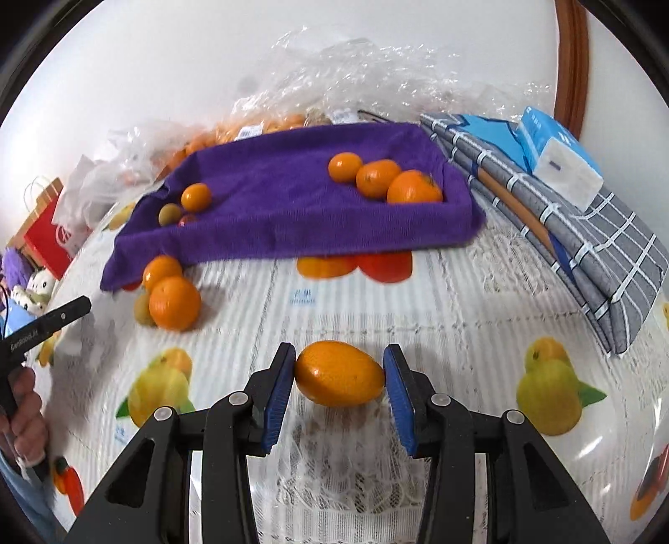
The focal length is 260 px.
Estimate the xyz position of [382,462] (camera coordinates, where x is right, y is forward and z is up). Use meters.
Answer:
(0.020, 0.097, -0.082)

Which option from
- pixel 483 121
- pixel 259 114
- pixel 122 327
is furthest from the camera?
pixel 259 114

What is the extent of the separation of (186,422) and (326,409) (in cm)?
7.1

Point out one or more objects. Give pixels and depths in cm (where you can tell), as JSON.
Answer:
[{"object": "towel", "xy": [293, 201], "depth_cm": 23.1}, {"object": "tissue pack", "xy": [560, 157]}, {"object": "oval orange fruit", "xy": [340, 373], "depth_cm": 9.7}, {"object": "small group", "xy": [184, 207], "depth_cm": 23.2}, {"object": "tablecloth", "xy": [460, 318], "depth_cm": 14.3}]

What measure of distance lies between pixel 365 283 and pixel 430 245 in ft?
0.180

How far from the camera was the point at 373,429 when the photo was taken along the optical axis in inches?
4.30

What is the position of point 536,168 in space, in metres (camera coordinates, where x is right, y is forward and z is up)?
(0.207, 0.192, 0.123)

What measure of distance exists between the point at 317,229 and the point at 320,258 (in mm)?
25

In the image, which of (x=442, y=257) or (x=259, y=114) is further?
(x=259, y=114)

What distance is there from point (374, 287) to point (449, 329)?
55 millimetres

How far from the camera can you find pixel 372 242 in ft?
0.570

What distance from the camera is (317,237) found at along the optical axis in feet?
0.572

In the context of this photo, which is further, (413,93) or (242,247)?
(413,93)

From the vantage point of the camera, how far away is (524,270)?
16.0 cm

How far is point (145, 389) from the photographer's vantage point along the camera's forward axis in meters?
0.126

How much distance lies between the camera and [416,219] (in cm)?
16.2

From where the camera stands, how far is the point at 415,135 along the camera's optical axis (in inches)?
10.35

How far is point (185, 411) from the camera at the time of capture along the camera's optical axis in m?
0.118
